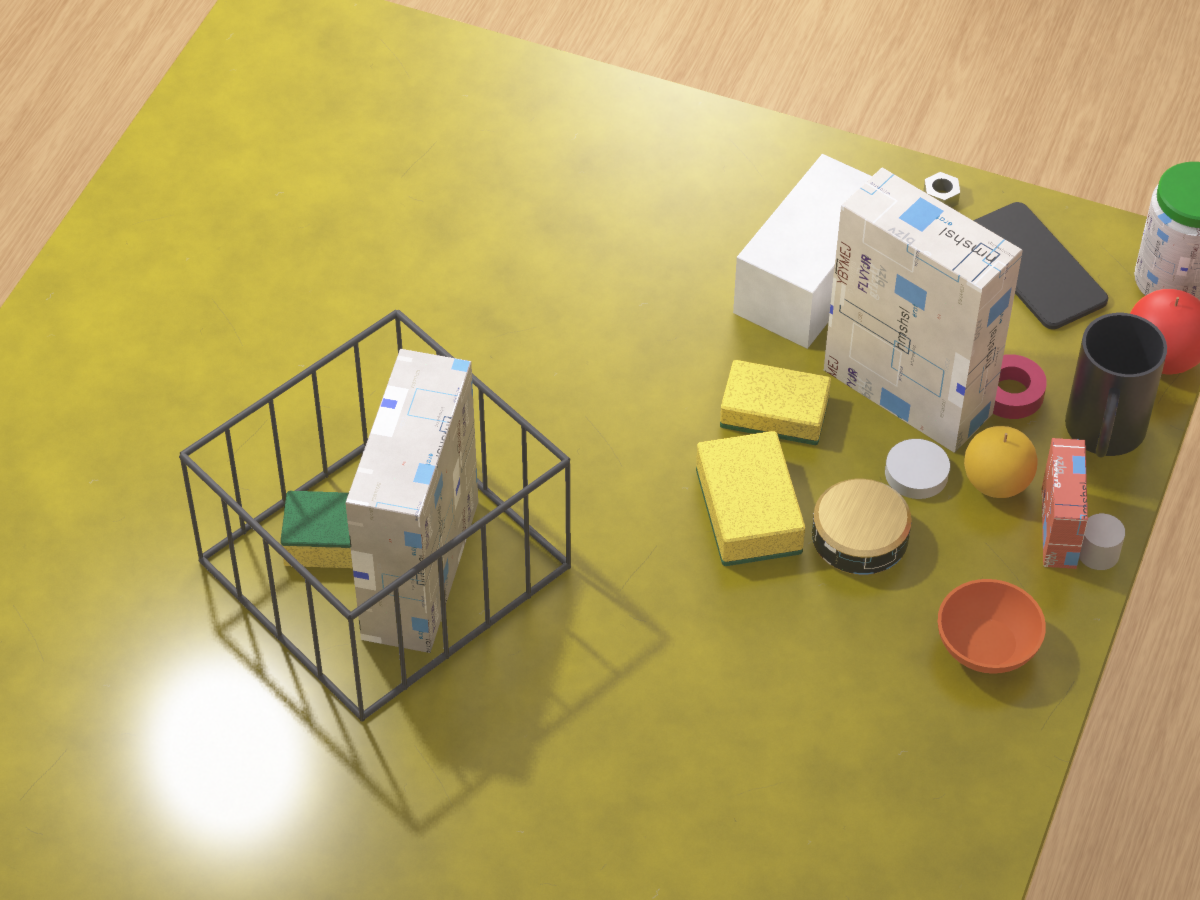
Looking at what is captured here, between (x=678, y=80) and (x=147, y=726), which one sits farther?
(x=678, y=80)

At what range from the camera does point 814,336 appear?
101.85 inches

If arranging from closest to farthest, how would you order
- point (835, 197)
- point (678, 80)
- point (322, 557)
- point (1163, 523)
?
1. point (322, 557)
2. point (835, 197)
3. point (1163, 523)
4. point (678, 80)

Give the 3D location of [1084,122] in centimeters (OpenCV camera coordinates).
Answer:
(64.7, -43.8, 372.6)

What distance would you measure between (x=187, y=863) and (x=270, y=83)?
0.890 metres

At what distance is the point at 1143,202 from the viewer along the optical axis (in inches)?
143.16

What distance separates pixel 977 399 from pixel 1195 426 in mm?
1005

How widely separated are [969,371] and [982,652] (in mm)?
245

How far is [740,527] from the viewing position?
94.91 inches

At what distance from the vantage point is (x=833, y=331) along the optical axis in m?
2.519

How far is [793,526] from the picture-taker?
2.412 m

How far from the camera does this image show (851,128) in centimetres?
371.7

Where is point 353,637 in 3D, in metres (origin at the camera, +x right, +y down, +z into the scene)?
(-0.198, 0.150, 2.235)

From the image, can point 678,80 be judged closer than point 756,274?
No

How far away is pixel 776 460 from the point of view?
2.456m

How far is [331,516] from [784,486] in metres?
0.395

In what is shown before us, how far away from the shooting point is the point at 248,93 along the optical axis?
9.150 feet
